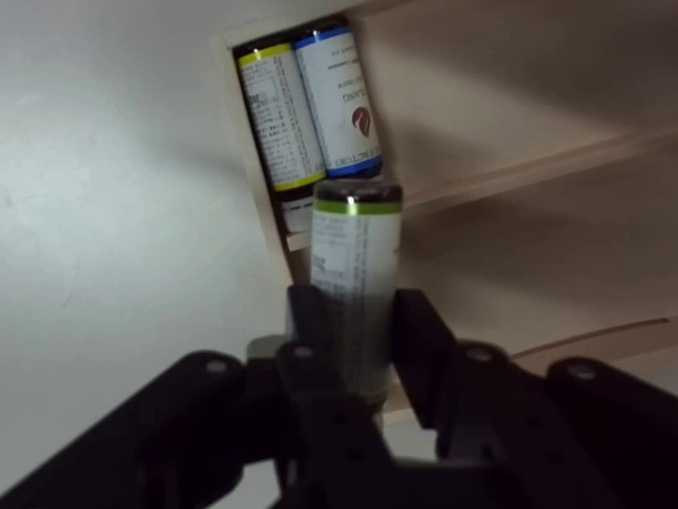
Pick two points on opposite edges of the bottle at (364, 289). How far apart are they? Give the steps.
True size ≈ 2.1 cm
Edge pixels: (315, 286), (394, 292)
Size in pixels = √((394 − 315)² + (292 − 286)²) = 79 px
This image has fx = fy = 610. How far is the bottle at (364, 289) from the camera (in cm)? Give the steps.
Distance = focal length × true size ÷ size in pixels = 610 × 2.1 ÷ 79 = 16.2 cm
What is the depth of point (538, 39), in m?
0.26
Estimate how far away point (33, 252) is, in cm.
28.3
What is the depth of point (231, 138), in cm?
27.1
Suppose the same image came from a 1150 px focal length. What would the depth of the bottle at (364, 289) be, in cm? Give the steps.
Distance = focal length × true size ÷ size in pixels = 1150 × 2.1 ÷ 79 = 30.6 cm
